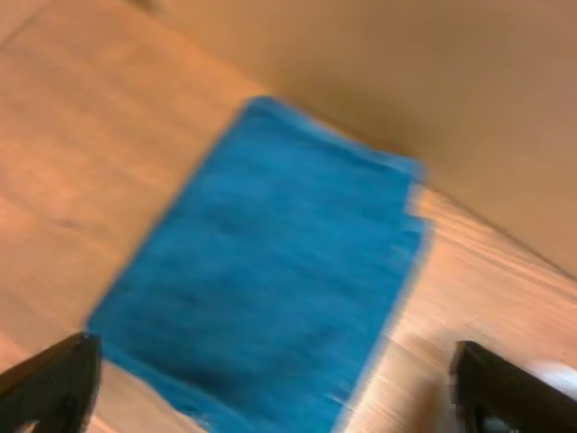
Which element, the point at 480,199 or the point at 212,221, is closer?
the point at 212,221

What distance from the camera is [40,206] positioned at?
395mm

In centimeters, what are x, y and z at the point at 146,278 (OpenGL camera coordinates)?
(-12.6, -5.4, -33.9)

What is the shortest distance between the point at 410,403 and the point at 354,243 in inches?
6.62

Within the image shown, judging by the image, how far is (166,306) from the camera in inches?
13.09

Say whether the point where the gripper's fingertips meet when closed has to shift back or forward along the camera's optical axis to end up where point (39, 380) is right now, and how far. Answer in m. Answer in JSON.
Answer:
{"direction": "back", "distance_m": 0.024}

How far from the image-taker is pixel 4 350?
13.92 inches

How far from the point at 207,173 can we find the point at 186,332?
0.145m

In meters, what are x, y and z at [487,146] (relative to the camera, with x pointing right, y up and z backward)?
(0.169, 0.060, -0.338)

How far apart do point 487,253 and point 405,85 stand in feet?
0.698

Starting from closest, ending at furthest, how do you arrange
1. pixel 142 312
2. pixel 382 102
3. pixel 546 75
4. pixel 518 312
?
pixel 546 75 → pixel 142 312 → pixel 382 102 → pixel 518 312

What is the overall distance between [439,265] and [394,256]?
8.5cm

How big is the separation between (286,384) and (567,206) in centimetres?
28.4

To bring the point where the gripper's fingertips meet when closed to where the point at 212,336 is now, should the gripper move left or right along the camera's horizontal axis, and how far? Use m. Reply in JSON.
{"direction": "left", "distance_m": 0.061}

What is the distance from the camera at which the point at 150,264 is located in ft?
1.123

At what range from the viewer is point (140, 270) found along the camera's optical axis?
34.1cm

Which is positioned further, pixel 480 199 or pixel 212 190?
pixel 480 199

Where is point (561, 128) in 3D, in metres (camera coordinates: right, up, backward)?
(0.195, 0.063, -0.283)

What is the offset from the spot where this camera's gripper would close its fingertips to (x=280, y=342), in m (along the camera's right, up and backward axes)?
(-0.003, -0.073, -0.236)

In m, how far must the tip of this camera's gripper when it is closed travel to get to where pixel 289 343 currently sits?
0.248

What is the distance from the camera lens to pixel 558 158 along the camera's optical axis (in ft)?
1.003

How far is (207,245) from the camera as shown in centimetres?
34.8

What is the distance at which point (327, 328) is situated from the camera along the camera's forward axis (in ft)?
1.112

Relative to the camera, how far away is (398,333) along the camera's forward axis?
0.397 meters

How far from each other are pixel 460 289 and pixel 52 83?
20.01 inches

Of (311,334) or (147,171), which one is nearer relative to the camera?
(311,334)

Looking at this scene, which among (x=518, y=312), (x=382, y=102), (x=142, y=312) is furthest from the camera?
(x=518, y=312)
